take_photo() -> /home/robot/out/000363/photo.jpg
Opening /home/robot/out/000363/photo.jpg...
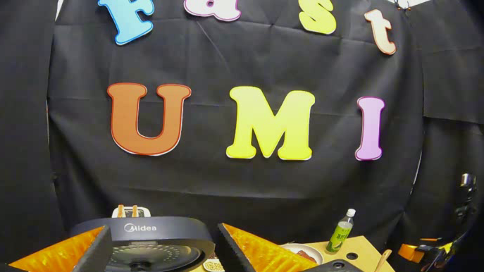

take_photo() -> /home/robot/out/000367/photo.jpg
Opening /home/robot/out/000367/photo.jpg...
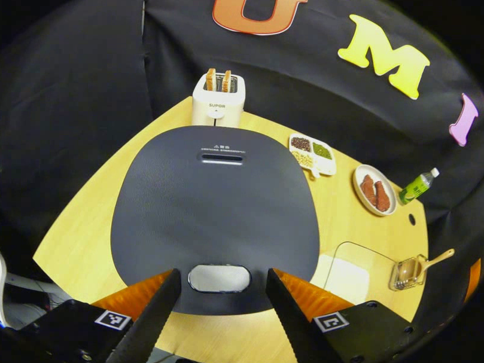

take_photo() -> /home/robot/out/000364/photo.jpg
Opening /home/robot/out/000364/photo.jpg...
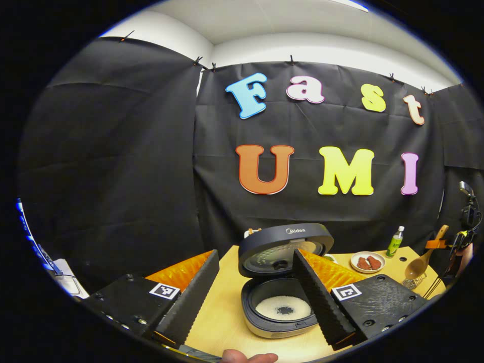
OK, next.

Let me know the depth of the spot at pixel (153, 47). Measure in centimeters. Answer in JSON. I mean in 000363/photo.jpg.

{"answer_cm": 75.1}

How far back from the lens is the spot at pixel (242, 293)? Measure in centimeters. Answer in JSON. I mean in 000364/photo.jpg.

{"answer_cm": 33.1}

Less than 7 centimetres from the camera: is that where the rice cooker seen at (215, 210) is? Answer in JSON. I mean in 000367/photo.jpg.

{"answer": false}

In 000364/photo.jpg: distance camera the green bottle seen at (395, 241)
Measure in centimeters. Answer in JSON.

{"answer_cm": 44.3}

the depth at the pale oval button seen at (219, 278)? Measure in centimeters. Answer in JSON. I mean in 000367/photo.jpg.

{"answer_cm": 12.5}

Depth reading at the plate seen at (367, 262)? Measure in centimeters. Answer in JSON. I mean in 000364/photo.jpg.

{"answer_cm": 47.0}

